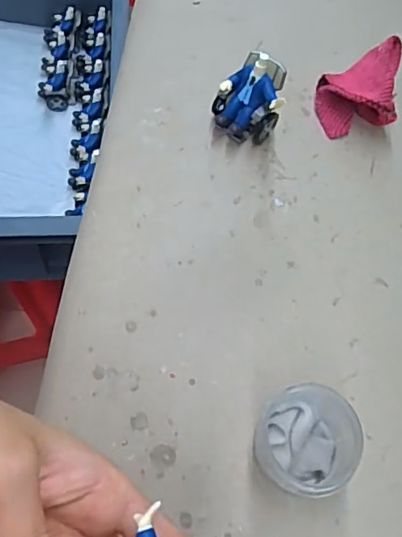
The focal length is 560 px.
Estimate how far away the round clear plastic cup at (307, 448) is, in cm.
30.7
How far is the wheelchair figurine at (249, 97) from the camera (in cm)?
42.5
